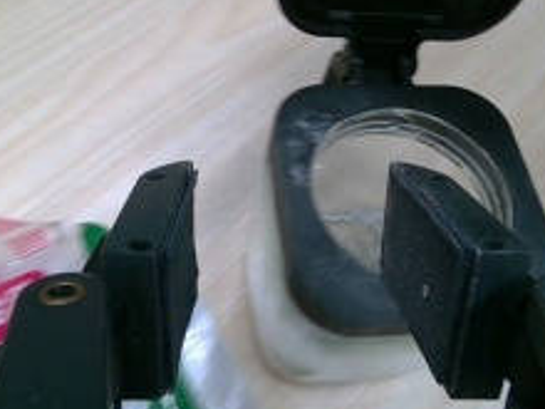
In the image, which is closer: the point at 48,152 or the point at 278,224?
the point at 278,224

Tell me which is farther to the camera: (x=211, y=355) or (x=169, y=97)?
(x=169, y=97)

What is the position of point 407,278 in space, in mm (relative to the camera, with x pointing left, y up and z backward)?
(-24, -14, -98)

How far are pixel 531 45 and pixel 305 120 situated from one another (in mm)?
220

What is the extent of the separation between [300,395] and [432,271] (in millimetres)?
124

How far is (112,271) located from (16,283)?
3.41 inches

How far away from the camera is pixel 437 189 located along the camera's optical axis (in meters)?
0.097

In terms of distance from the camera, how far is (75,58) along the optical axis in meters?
0.255

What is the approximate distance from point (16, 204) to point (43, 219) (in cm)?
1.3

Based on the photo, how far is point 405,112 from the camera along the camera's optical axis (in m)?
0.163

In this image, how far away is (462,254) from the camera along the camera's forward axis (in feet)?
0.256

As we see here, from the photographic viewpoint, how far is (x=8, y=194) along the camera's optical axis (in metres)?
0.216

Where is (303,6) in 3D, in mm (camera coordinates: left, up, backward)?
(-9, 56, -152)

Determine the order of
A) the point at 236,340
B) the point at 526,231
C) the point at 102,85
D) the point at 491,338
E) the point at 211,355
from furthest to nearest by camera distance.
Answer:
1. the point at 102,85
2. the point at 236,340
3. the point at 526,231
4. the point at 211,355
5. the point at 491,338

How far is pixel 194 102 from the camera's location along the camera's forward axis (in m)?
0.254

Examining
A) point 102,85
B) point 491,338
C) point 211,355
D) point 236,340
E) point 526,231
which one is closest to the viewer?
point 491,338

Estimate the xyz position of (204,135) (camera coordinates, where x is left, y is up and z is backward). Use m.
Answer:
(0.031, 0.032, -0.245)

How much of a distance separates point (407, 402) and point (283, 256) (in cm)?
10.1

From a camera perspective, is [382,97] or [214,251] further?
[214,251]

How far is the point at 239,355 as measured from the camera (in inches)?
7.85

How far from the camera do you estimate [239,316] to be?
207 millimetres

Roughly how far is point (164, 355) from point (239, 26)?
23.9cm

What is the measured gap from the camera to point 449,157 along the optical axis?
165mm
